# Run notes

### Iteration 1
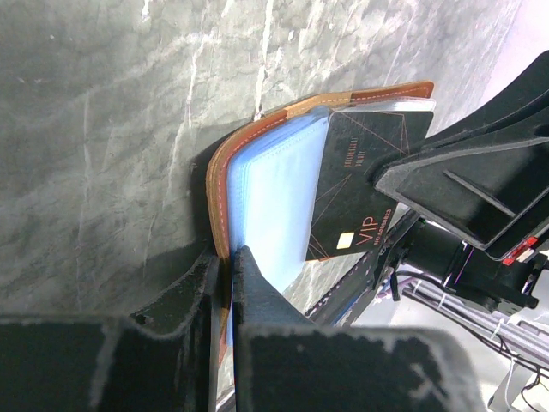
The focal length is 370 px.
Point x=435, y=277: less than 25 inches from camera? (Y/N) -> Y
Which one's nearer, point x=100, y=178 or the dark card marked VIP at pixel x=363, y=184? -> point x=100, y=178
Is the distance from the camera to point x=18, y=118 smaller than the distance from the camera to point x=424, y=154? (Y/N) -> Y

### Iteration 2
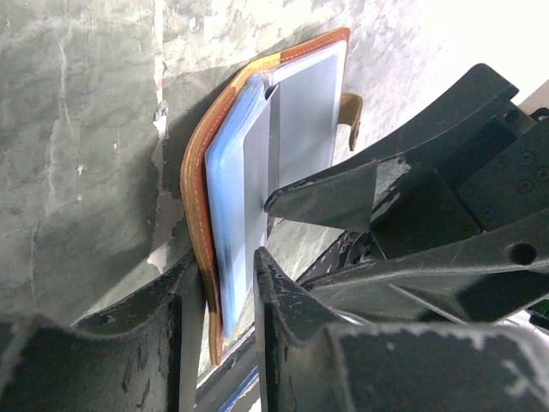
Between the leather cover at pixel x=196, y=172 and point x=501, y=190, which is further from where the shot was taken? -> point x=501, y=190

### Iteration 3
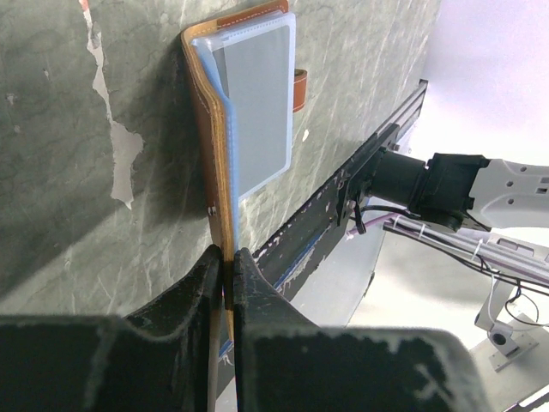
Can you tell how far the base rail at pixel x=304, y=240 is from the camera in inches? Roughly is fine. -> 15
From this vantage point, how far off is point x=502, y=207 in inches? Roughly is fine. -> 15
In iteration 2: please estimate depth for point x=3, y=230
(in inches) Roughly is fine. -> 4
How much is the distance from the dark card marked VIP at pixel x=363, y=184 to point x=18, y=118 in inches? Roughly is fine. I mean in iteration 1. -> 6
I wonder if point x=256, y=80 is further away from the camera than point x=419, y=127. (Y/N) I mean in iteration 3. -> N
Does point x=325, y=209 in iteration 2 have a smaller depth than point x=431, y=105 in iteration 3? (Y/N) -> Y
